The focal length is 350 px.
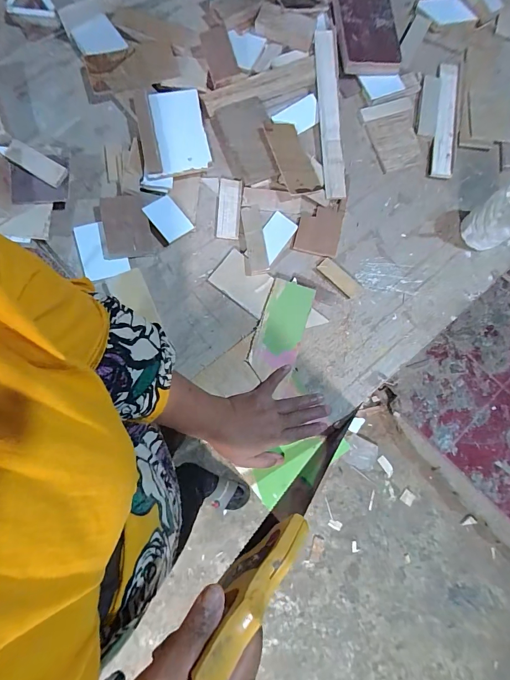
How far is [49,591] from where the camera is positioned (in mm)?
171

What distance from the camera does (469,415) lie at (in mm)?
1061

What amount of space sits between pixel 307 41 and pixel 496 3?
0.330 meters

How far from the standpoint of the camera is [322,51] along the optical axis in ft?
1.883

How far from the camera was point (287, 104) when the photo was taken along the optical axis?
1.859 ft

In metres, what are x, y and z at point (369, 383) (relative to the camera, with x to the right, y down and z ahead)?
(0.167, 0.065, 0.507)

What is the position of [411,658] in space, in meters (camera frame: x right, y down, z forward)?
(0.478, 0.971, 1.020)

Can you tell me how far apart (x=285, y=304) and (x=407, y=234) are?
226mm

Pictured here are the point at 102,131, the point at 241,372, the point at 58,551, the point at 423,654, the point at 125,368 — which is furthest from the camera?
the point at 423,654

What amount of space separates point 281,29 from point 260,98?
113 mm

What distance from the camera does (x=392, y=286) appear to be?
21.02 inches

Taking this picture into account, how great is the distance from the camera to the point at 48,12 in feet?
1.790

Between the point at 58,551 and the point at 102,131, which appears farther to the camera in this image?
the point at 102,131

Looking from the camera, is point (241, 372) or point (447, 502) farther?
point (447, 502)

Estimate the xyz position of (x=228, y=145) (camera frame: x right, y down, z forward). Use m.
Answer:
(-0.040, -0.294, 0.541)

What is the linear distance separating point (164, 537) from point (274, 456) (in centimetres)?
18.4

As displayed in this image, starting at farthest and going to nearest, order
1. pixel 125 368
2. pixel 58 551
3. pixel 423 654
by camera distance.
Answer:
1. pixel 423 654
2. pixel 125 368
3. pixel 58 551

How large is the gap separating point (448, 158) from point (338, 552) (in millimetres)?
1107

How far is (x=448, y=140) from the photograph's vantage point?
1.850 feet

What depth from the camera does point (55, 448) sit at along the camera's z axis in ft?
0.597

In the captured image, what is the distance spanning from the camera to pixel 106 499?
21.1cm

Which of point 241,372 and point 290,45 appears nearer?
point 241,372

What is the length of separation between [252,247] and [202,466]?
0.863 metres
